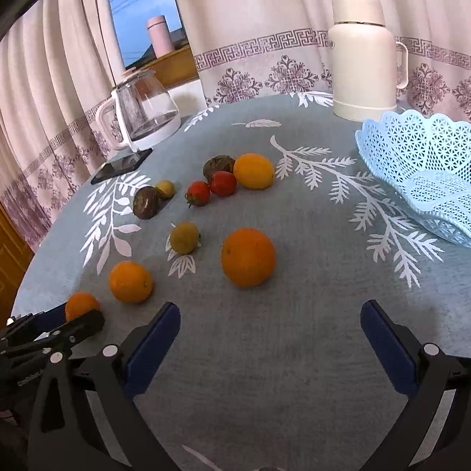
Which object is physically narrower, the yellow-green fruit located at 184,236 or the large orange located at 248,254?
=> the yellow-green fruit
What is the camera-frame offset (left/right, up/down, forward/back) of the yellow-green fruit located at 184,236 relative to the large orange located at 248,254? Round it.
=> left by 2 inches; up by 0 inches; forward by 2 inches
